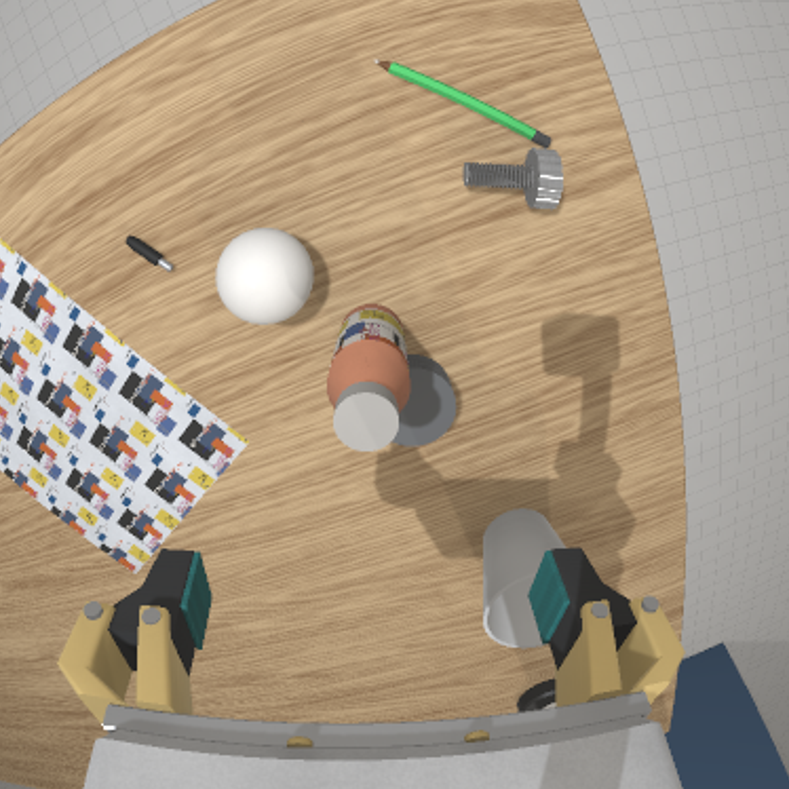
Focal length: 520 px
need to line the fingers up with the sheet of paper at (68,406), which way, left or right?

Left.

Which is closest to the gripper fingers — the pencil or the cylinder?

The cylinder.

How far forward, along the gripper's axis, is the plug from the tips of the jaws (cm)?

Approx. 25.1 centimeters.

